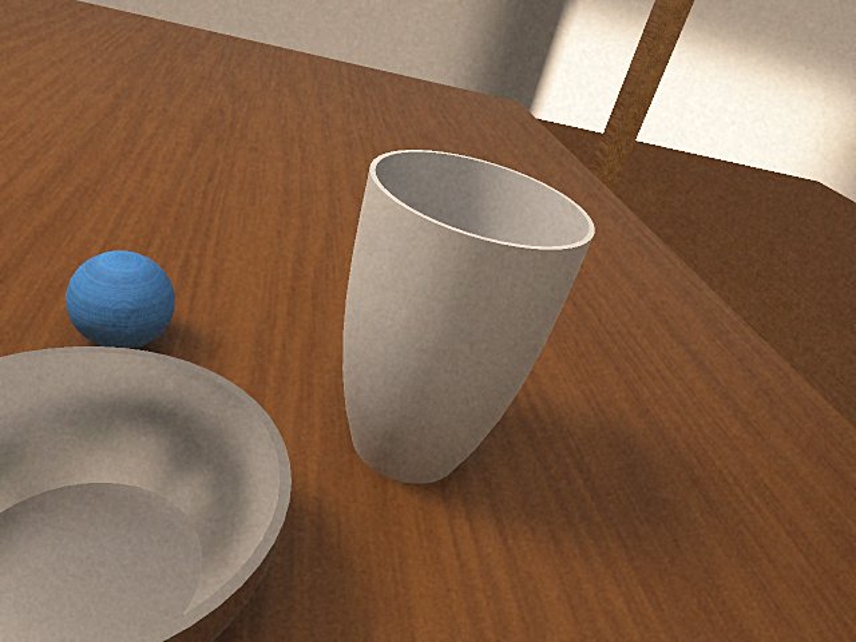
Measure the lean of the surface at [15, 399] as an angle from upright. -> 12 deg.
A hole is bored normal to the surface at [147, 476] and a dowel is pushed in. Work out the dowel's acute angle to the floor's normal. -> 42 deg.
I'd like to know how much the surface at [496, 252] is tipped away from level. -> 90 deg.
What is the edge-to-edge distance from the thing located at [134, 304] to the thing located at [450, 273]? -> 8.1 cm.
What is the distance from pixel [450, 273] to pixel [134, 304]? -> 14.4 cm.
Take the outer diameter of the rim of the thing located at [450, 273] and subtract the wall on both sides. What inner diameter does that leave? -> 7.6 cm.
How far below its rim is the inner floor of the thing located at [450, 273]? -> 11.3 cm.
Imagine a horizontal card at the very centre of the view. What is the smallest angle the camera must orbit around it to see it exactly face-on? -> 60 deg.
